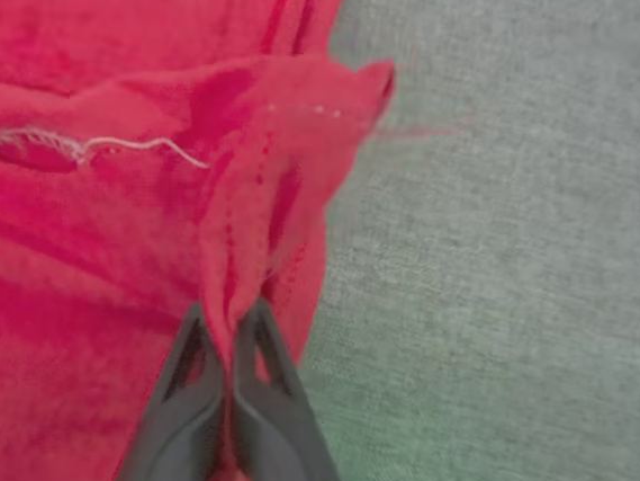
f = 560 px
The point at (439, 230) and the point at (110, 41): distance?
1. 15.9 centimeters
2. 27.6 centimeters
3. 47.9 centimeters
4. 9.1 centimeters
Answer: 4
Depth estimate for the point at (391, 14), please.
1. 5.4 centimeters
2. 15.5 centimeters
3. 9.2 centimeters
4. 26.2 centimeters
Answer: 2
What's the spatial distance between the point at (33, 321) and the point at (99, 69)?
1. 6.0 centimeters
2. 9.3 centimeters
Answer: 1
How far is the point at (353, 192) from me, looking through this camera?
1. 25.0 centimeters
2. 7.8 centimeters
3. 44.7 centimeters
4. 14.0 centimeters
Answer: 4
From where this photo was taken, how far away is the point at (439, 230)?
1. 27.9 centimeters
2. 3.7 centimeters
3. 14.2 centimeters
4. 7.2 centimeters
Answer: 3
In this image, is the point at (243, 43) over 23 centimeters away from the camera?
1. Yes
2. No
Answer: 2
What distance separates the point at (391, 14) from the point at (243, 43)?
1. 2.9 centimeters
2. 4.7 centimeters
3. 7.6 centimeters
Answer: 2
